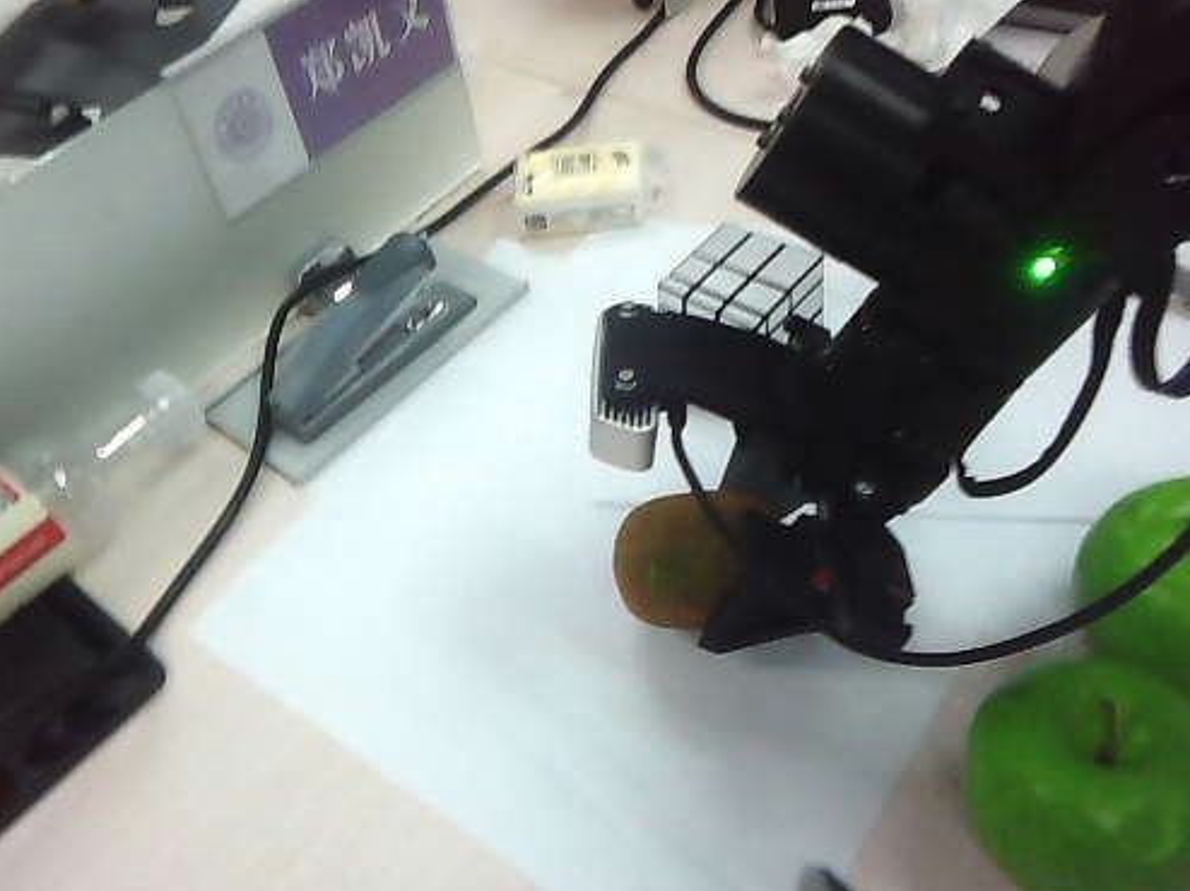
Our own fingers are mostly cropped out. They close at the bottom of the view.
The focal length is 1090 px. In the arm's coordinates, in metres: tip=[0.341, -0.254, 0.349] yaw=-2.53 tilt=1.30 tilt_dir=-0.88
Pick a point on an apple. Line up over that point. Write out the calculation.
Apple: at (1097, 766)
Spot straight below the gripper: below the picture
Offset right in the picture ≈ 0.137 m
Offset up in the picture ≈ 0.134 m
Picture right, in the arm's axes = (cos(yaw), sin(yaw)) = (cos(-2.53), sin(-2.53)) = (-0.819, -0.574)
Picture up, in the arm's axes = (-sin(yaw), cos(yaw)) = (0.574, -0.819)
Move = offset right · picture right + offset up · picture up = 0.137 · (-0.819, -0.574) + 0.134 · (0.574, -0.819) = (-0.035, -0.188) m
Goal = tip + move = (0.341, -0.254) + (-0.035, -0.188) = (0.306, -0.442) m
Distance to move = √((-0.035)² + (-0.188)²) = 0.191 m
Lined up before the move (within 0.02 m)? 0.191 ≥ 0.02, so no
